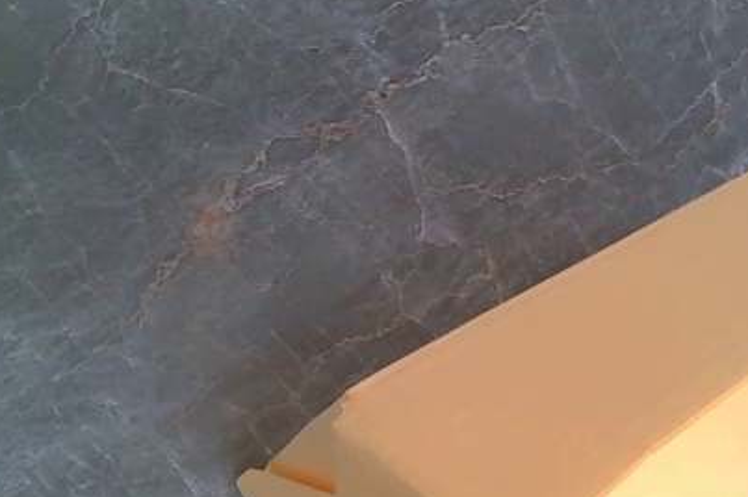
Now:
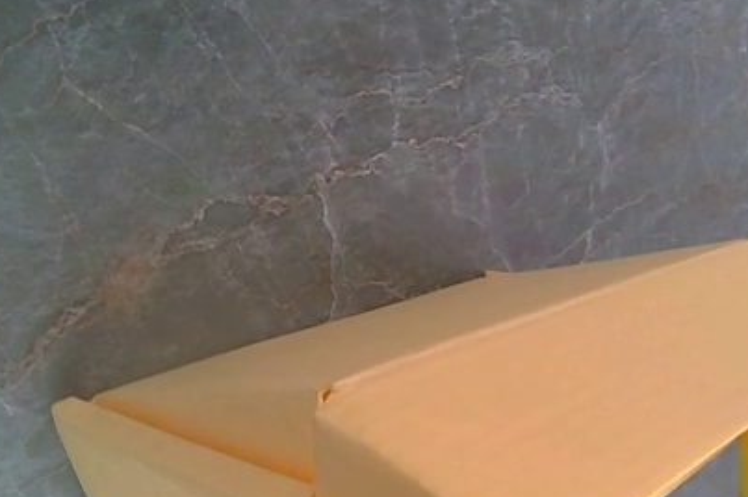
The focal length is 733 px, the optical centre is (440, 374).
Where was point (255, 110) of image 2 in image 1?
[290, 47]
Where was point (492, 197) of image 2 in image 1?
[577, 73]
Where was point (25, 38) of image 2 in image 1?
[68, 37]
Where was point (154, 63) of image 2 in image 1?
[184, 29]
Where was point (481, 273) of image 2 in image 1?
[586, 155]
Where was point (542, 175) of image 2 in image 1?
[634, 36]
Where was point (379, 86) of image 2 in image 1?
out of view
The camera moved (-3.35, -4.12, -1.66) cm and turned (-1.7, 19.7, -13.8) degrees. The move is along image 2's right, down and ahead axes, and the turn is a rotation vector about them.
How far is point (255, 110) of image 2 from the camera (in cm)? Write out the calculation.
In image 1: (290, 47)
Lens distortion: small
With the camera's turn undone = (290, 47) rotated by (1.7, -19.7, 13.8) degrees = (97, -85)
Disparity in y = -85 - 110 = -195 px
Pixels from centre = -85 - 374 = -459 px
Depth = (focal length * move down - pixels from centre * move ahead) / disparity = (733 * (-4.12) - (-459) * (-1.66)) / (-195) = (-3019.96 - 761.94) / (-195) = -3781.9 / (-195) = 19.4 cm
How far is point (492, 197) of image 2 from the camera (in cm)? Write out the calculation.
In image 1: (577, 73)
Lens distortion: small
With the camera's turn undone = (577, 73) rotated by (1.7, -19.7, 13.8) degrees = (395, 65)
Disparity in y = 65 - 197 = -132 px
Pixels from centre = 65 - 374 = -309 px
Depth = (focal length * move down - pixels from centre * move ahead) / disparity = (733 * (-4.12) - (-309) * (-1.66)) / (-132) = (-3019.96 - 512.94) / (-132) = -3532.9 / (-132) = 26.8 cm
